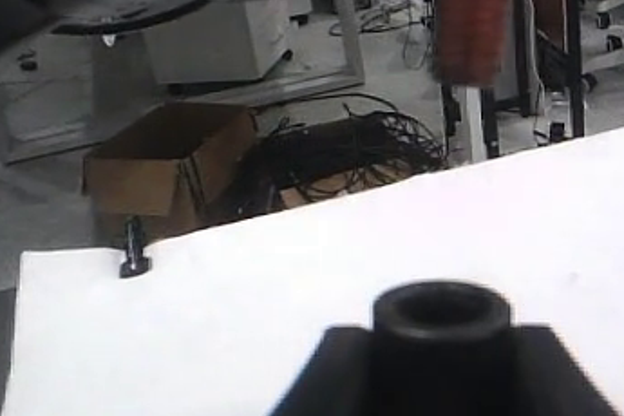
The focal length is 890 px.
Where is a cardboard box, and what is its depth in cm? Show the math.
Pixel: (167, 169)
Endpoints: (84, 189), (246, 153)
Size in the image = √((246 − 84)² + (189 − 153)²) = 166 px
Real size ≈ 38.1 cm
Depth = focal length × real size / size in the image = 890 × 38.1 / 166 = 204.3 cm
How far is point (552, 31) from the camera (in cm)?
269.9
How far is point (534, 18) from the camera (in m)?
2.692
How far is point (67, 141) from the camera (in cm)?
290.1
